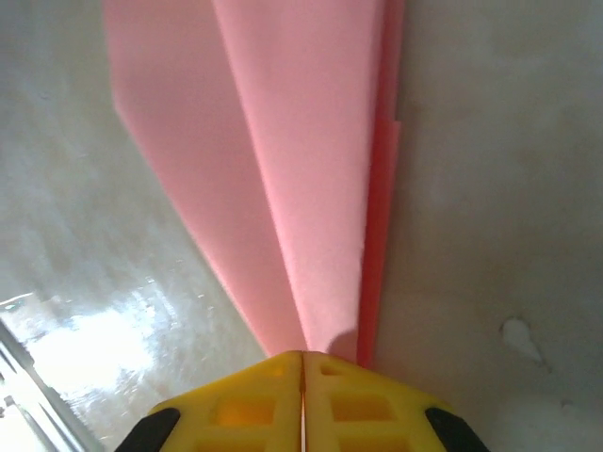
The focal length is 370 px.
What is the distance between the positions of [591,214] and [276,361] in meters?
0.066

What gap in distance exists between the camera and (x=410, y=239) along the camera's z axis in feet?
0.260

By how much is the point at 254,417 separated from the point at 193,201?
6.4cm

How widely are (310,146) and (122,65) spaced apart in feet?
0.255

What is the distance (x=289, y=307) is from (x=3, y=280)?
0.747 ft

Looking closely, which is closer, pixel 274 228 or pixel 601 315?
pixel 601 315

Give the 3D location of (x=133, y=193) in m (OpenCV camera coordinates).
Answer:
(-0.059, -0.013, 0.130)

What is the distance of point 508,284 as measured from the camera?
0.071 m

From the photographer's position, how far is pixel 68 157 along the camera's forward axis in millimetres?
149

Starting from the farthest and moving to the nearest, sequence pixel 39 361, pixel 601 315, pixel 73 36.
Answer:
pixel 39 361 → pixel 73 36 → pixel 601 315

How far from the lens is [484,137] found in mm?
67

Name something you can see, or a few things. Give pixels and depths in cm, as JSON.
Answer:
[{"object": "paper plane", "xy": [301, 141], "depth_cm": 7.9}]

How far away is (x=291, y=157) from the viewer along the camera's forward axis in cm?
8.1

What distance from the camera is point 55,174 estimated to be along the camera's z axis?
0.519 ft

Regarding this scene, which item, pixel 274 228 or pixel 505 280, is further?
pixel 274 228

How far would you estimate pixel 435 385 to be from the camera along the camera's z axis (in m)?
0.085

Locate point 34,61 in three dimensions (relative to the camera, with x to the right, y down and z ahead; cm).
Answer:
(-10.6, -6.7, 14.5)

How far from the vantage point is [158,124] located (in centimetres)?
11.2
